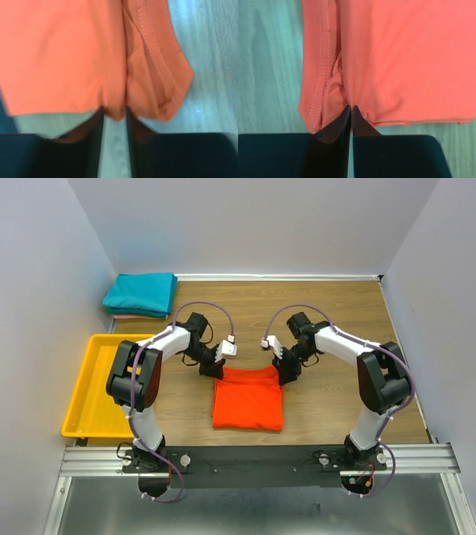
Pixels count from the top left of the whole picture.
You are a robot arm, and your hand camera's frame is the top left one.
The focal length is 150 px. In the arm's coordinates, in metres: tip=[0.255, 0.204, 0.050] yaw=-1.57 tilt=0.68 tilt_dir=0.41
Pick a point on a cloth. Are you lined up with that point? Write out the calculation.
Cloth: at (56, 55)
Spot straight below the gripper: (117, 106)
Offset right in the picture: about -0.071 m
Offset up in the picture: about 0.054 m
Picture right, in the arm's axes = (cos(yaw), sin(yaw)) = (cos(-1.57), sin(-1.57)) = (0.001, -1.000)
Picture up, in the arm's axes = (-sin(yaw), cos(yaw)) = (1.000, 0.001)
Move = offset right * picture right + offset up * picture up = -0.071 * (0.001, -1.000) + 0.054 * (1.000, 0.001) = (0.054, 0.071) m
Goal = tip + move = (0.255, 0.204) + (0.054, 0.071) = (0.309, 0.275) m
Length of the move = sqrt(0.054^2 + 0.071^2) = 0.089 m
Lined up (within 0.02 m)? 0.089 >= 0.02, so no
